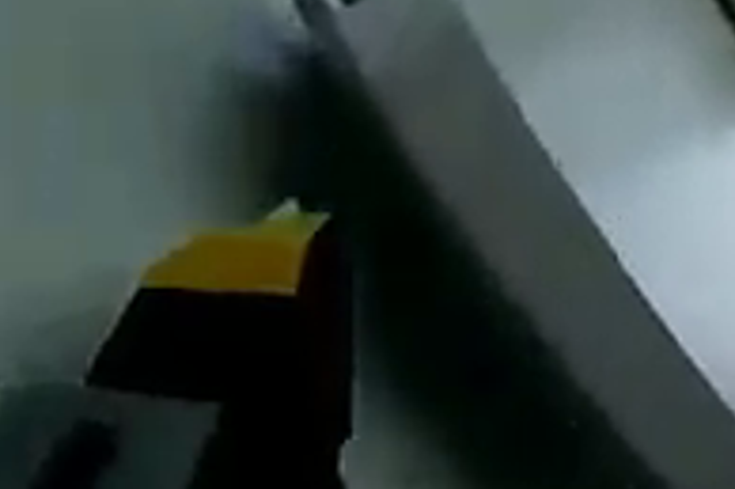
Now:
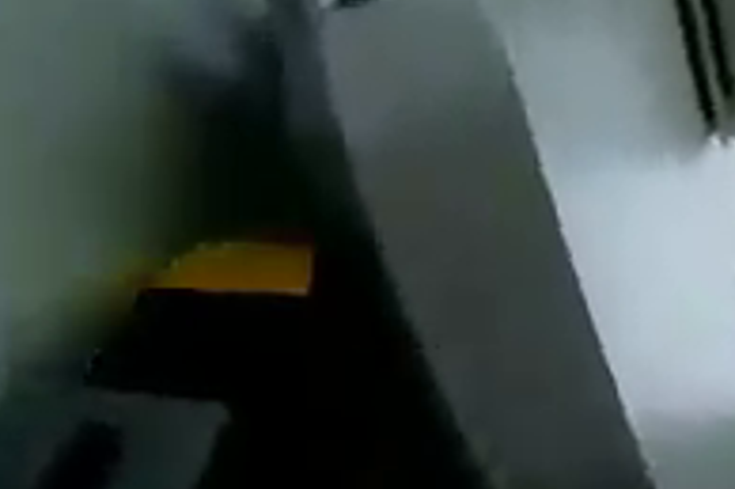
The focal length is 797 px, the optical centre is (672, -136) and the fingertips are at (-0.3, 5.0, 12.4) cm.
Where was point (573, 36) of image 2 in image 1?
[601, 47]
